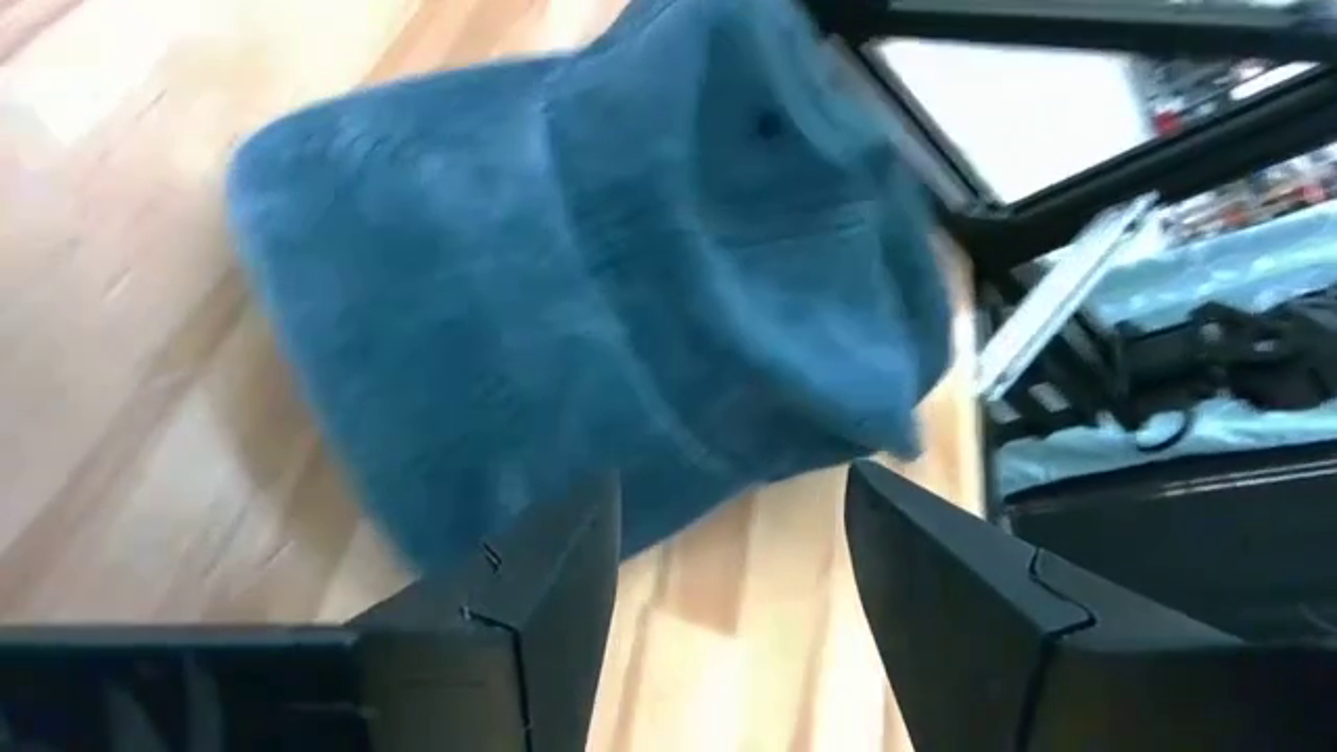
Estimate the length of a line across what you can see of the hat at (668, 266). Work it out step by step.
Real span ≈ 17.6 cm
Edge pixels: (303, 384), (915, 187)
Apparent span = sqrt((915 - 303)^2 + (384 - 187)^2) = 643 px
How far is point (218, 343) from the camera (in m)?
0.149
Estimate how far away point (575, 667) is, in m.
0.077
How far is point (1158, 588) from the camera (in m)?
1.837
